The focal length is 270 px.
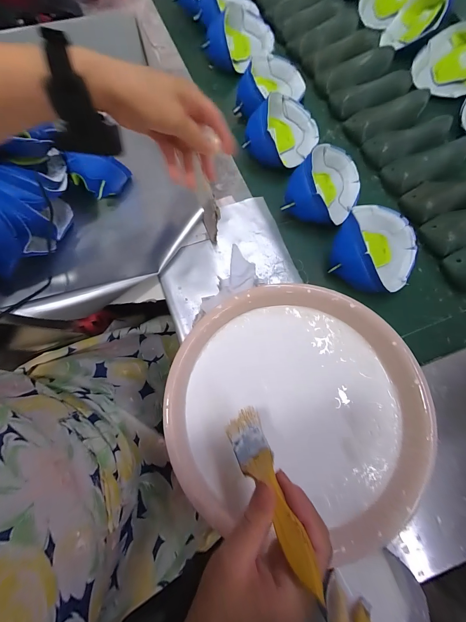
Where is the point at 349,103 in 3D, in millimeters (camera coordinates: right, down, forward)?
(284, -504, 677)

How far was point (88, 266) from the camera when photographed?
521mm

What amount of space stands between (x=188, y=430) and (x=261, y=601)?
0.196 metres

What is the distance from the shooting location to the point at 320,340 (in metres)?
0.391

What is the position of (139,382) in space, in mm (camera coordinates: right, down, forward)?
(-169, 130, 488)

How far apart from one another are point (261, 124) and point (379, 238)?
0.342 meters

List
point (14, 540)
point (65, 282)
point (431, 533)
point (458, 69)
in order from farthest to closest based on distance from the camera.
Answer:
point (458, 69), point (65, 282), point (431, 533), point (14, 540)

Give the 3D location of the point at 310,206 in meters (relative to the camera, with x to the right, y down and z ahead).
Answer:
(0.153, -0.207, 0.546)

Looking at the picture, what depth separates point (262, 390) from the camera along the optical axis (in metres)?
0.390

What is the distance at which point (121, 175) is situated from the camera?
0.556 meters

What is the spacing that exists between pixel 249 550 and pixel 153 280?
425 millimetres

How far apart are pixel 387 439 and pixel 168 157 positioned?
1.444ft

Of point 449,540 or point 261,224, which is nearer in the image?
point 449,540

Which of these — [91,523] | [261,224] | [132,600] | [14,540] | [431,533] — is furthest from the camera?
[261,224]

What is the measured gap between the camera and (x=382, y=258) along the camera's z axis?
1.793 ft

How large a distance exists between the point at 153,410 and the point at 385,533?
36.9cm

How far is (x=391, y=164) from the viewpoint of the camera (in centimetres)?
63.5

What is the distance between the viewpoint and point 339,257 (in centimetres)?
51.1

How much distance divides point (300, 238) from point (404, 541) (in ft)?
1.725

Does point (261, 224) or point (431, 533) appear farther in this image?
point (261, 224)

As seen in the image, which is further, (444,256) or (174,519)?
(444,256)

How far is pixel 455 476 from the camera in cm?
39.2

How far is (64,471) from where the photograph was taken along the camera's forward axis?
251 millimetres
